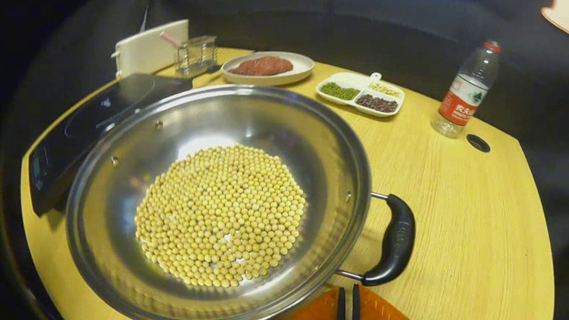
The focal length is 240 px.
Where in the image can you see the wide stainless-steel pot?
(117, 217)

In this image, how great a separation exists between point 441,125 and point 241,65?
0.450 meters

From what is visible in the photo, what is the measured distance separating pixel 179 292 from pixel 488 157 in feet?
1.655

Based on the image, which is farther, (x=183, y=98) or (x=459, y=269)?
(x=183, y=98)

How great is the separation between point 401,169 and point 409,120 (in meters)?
0.163

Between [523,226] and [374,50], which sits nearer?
[523,226]

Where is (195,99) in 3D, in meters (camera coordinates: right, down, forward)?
(-0.112, -0.084, 0.265)

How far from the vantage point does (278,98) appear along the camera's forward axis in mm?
257

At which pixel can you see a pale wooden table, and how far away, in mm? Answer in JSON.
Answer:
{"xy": [464, 217], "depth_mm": 218}

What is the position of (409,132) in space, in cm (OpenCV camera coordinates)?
(20.6, -5.8, 35.6)

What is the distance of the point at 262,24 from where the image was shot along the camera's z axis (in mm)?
616

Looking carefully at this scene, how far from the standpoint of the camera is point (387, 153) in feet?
1.020

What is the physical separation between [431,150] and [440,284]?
24.2cm

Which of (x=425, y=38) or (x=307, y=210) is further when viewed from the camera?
(x=425, y=38)

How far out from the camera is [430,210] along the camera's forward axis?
231mm

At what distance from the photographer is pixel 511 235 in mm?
186

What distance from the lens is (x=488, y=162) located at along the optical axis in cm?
30.3

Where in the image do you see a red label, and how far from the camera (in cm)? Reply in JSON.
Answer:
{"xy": [464, 91], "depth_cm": 29.2}

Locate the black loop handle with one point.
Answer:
(395,238)

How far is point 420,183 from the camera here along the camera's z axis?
0.265m

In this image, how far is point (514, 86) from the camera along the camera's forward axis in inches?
12.50
